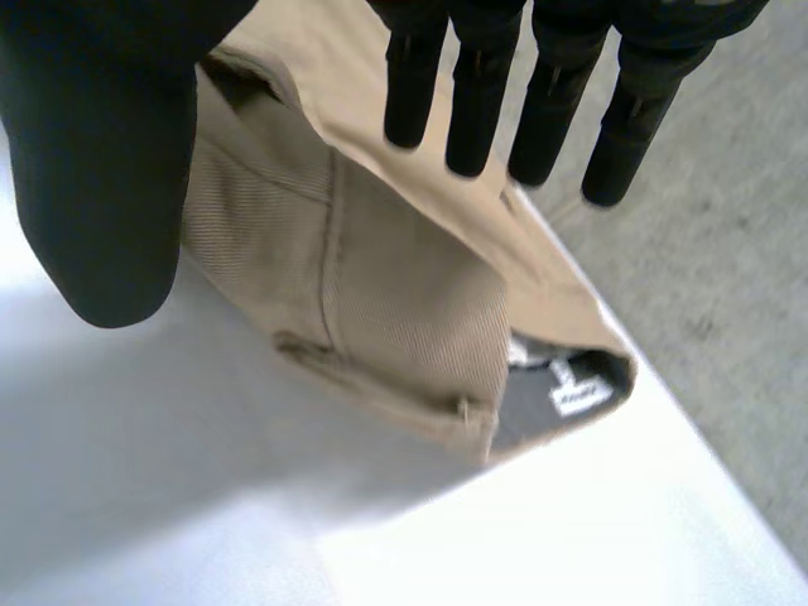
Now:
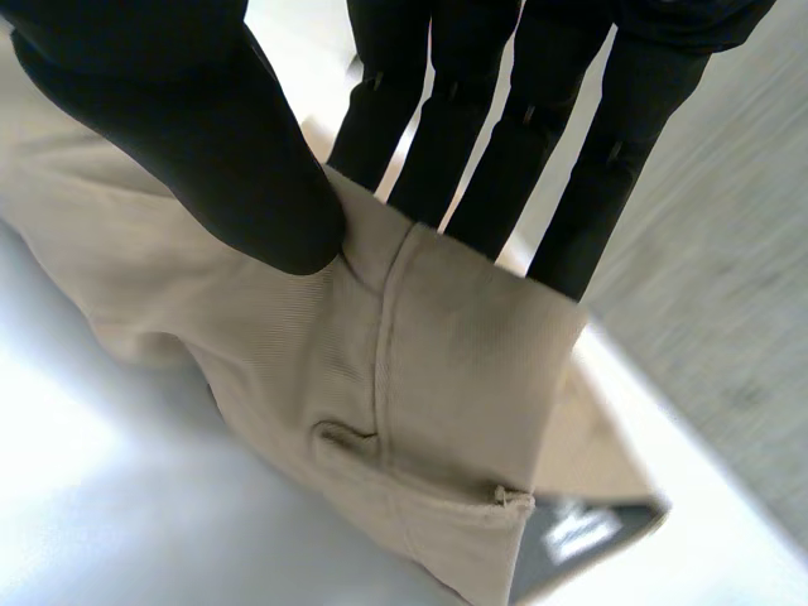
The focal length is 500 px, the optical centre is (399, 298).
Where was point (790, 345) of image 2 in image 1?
[751, 284]
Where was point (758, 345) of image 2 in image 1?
[722, 282]
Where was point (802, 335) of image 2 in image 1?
[763, 275]
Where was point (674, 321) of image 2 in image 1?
[648, 255]
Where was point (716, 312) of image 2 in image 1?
[689, 249]
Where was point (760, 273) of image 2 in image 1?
[736, 214]
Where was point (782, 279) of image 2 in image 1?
[755, 222]
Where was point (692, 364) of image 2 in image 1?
[658, 296]
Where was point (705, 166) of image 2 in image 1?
[702, 103]
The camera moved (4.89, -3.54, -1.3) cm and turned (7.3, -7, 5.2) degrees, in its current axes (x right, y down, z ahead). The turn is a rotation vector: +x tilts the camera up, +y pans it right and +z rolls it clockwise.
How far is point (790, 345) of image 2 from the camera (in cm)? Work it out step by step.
Match in image 1: (751, 284)
Lens distortion: small
With the camera's turn undone = (751, 284) rotated by (-7.3, 7, -5.2) degrees = (852, 311)
Disparity in x = 852 − 790 = 62 px
Pixels from centre = 852 − 399 = 453 px
Depth = (focal length × move right − pixels from centre × move ahead) ÷ disparity = (500 × 4.89 − 453 × (-1.3)) ÷ 62 = (2445 − (-588.9)) ÷ 62 = 3033.9 ÷ 62 = 48.9 cm
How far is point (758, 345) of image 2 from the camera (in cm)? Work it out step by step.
Match in image 1: (722, 282)
Lens distortion: small
With the camera's turn undone = (722, 282) rotated by (-7.3, 7, -5.2) degrees = (816, 312)
Disparity in x = 816 − 758 = 58 px
Pixels from centre = 816 − 399 = 417 px
Depth = (focal length × move right − pixels from centre × move ahead) ÷ disparity = (500 × 4.89 − 417 × (-1.3)) ÷ 58 = (2445 − (-542.1)) ÷ 58 = 2987.1 ÷ 58 = 51.5 cm
